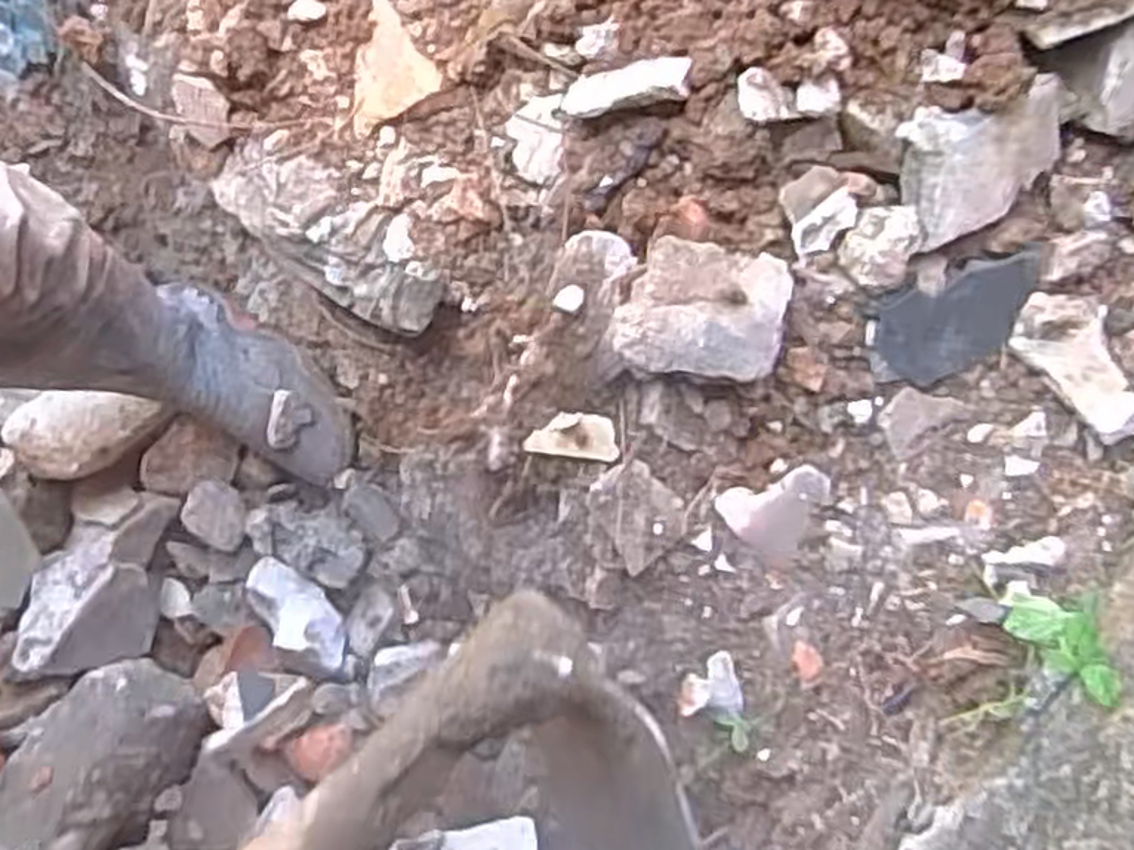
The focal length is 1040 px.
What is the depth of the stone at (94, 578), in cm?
102.4
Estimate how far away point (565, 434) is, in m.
0.78
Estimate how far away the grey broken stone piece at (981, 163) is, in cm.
73.9
